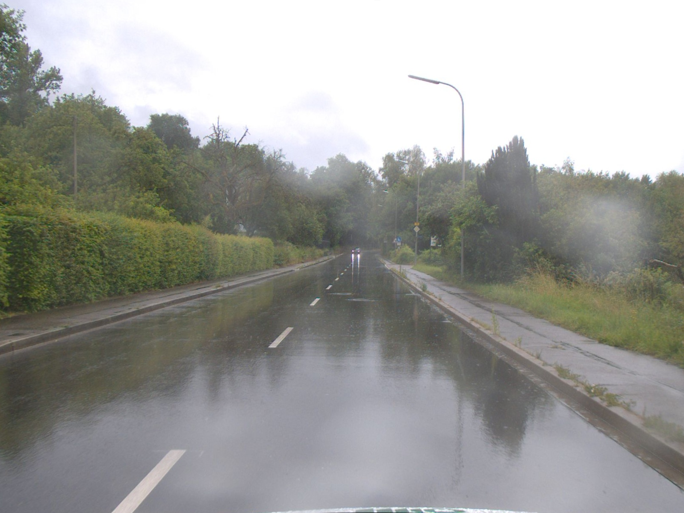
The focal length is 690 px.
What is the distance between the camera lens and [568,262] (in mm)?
25481

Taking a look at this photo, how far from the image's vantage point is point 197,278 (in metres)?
30.4

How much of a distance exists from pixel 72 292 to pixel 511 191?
1566cm

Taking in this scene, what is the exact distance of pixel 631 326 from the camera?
1136cm

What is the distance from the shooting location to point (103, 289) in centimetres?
1917

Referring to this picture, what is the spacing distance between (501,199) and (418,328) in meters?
34.3

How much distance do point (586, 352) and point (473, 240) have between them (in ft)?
58.4

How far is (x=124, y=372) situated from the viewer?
66.4ft

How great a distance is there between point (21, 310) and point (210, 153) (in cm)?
4833

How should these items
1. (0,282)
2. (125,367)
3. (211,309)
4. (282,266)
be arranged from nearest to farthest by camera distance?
(0,282)
(125,367)
(211,309)
(282,266)

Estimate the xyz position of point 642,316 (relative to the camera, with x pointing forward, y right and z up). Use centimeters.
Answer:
(1321, 585, -113)

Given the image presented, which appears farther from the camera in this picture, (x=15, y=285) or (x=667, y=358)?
(x=15, y=285)

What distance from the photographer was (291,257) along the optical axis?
6449cm

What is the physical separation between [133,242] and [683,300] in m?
15.8

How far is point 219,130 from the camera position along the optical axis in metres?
60.2

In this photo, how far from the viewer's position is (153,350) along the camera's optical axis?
23.2 metres

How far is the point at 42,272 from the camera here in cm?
1502

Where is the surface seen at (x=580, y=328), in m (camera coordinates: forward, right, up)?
(13.38, 4.70, -1.35)

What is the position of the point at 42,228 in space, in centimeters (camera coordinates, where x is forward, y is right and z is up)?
(1516, -644, 57)

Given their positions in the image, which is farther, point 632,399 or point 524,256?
point 524,256

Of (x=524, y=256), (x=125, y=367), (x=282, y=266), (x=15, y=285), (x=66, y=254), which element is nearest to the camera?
(x=15, y=285)

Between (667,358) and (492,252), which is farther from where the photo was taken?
(492,252)

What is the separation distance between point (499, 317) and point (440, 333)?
27134mm
